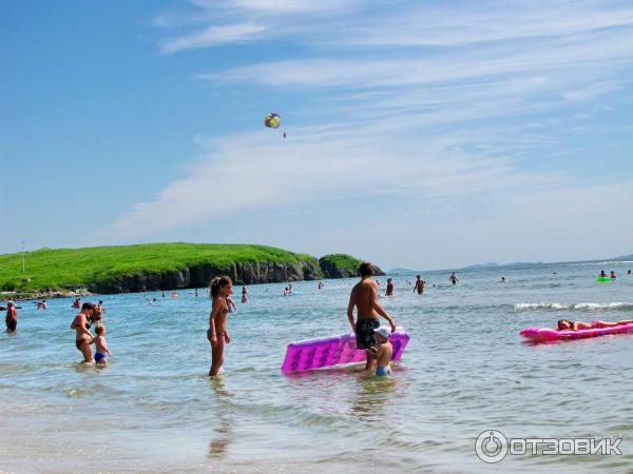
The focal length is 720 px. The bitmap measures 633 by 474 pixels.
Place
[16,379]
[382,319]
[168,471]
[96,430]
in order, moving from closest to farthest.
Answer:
[168,471] < [96,430] < [16,379] < [382,319]

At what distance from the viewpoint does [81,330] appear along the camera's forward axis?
17641mm

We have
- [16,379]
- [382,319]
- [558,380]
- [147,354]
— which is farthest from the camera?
[382,319]

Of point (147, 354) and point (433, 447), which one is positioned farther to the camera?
point (147, 354)

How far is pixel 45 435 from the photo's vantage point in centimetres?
879

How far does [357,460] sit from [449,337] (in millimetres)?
13091

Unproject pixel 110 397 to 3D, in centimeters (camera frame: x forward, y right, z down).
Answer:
(1227, -350, 273)

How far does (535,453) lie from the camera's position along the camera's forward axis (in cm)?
678

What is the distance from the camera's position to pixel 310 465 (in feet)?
22.0

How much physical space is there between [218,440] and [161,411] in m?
2.67

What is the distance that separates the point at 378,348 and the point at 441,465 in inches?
233

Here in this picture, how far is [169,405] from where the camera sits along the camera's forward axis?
36.1 ft

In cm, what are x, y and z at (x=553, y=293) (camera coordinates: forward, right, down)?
(4697, 1537, 366)

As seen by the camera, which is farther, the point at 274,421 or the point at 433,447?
the point at 274,421

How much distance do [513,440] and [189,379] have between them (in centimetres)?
776

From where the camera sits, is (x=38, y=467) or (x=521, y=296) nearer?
(x=38, y=467)

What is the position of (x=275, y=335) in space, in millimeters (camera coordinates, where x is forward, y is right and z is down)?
(23578, -1323, 3214)

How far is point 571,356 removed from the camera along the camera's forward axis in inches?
542

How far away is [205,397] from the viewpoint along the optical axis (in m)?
11.4

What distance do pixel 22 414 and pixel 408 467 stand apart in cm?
665

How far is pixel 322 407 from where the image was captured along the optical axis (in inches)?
390

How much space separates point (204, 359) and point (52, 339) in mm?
13275

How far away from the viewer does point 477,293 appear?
5288 centimetres
